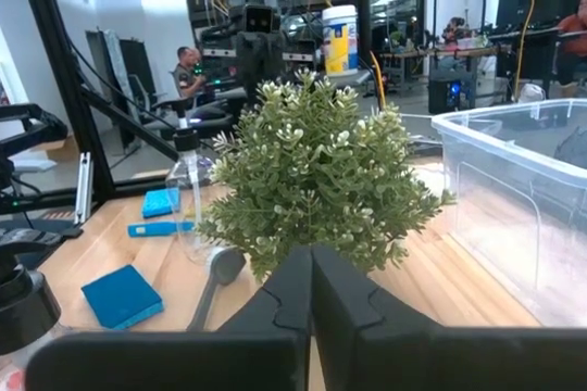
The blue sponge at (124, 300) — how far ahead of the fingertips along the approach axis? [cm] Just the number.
22.9
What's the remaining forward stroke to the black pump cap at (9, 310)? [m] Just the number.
0.015
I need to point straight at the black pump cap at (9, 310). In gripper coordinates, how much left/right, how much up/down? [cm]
11.4 left, 3.2 down
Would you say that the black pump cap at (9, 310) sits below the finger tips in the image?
Yes.
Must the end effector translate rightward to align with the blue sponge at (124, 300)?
No.
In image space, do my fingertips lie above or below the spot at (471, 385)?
Above.
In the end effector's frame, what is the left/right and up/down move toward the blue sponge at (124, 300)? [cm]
18.1 left, 18.8 down
